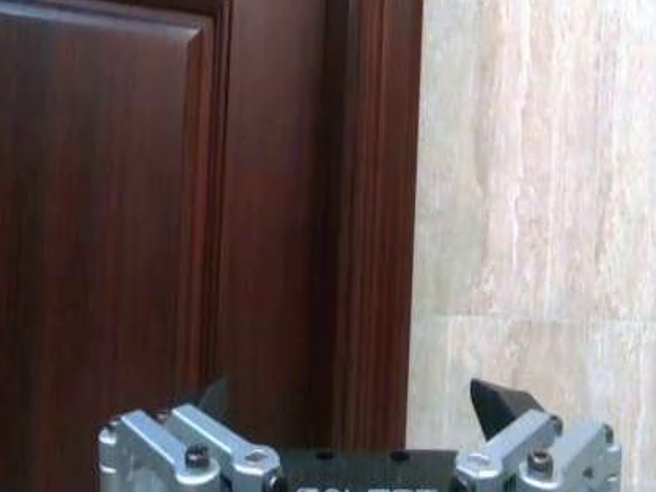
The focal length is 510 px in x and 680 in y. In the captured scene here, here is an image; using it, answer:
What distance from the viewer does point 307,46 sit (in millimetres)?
618

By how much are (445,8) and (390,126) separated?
0.127 m

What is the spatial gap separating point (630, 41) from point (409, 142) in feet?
1.034

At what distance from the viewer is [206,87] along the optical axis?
0.592 metres

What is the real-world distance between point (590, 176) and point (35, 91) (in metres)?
0.635

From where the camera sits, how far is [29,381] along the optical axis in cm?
56.1

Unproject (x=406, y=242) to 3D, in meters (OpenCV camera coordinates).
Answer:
(0.081, -0.003, 0.528)

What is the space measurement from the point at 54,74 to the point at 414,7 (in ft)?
1.289

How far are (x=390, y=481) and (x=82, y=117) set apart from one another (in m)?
0.541

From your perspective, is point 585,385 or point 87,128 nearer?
point 87,128

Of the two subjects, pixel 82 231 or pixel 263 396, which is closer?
pixel 82 231

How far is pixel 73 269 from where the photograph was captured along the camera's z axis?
0.566 m

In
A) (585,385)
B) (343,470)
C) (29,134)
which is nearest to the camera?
(343,470)

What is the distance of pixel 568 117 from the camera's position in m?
0.596

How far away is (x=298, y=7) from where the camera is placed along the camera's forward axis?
613mm

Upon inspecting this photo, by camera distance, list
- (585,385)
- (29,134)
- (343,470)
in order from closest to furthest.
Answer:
(343,470) < (29,134) < (585,385)

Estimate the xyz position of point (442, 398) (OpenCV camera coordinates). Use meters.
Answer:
(0.126, 0.124, 0.563)

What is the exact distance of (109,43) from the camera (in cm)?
56.5

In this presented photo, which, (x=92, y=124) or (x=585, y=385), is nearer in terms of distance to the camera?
(x=92, y=124)

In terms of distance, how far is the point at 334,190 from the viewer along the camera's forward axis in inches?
22.13

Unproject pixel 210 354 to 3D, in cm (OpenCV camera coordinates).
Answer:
(-13.8, 9.5, 60.5)

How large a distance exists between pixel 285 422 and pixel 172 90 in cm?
32.3

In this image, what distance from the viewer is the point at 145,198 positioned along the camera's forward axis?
58.1 cm
